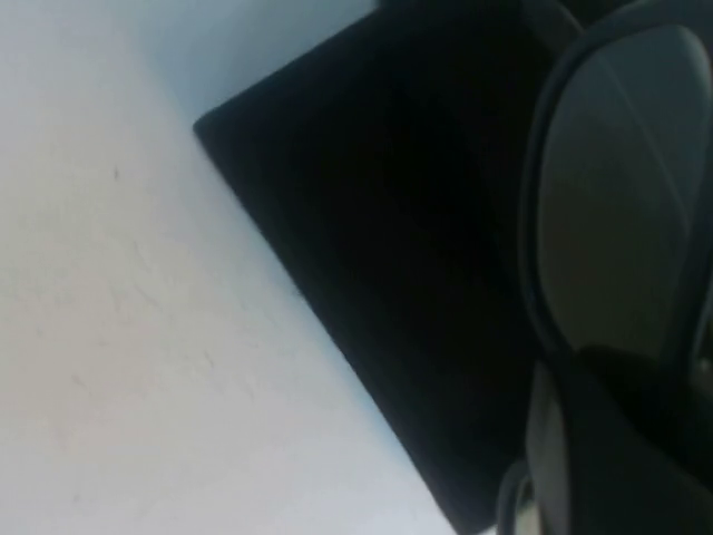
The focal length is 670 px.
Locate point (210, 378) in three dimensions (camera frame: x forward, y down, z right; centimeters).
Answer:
(25.6, 4.0, -5.2)

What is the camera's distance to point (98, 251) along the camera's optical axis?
244 mm

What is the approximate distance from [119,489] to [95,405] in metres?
0.036

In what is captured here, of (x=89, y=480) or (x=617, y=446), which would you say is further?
(x=89, y=480)

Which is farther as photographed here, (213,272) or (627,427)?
(213,272)

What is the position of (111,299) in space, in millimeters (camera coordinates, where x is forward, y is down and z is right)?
(249, 9, -87)

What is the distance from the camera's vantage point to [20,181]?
0.781ft

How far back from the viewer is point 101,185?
0.784ft

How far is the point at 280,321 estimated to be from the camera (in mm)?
253

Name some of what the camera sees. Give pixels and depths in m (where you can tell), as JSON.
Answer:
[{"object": "dark lens", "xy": [608, 201]}, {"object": "black case", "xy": [413, 223], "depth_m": 0.237}]

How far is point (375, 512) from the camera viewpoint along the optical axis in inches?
10.60

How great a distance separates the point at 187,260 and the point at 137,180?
0.033 metres

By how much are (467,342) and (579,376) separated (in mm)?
138

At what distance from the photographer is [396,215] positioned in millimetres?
236

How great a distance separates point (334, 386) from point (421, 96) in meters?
0.112

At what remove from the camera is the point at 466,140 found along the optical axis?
232mm

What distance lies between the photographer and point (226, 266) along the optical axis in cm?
24.7
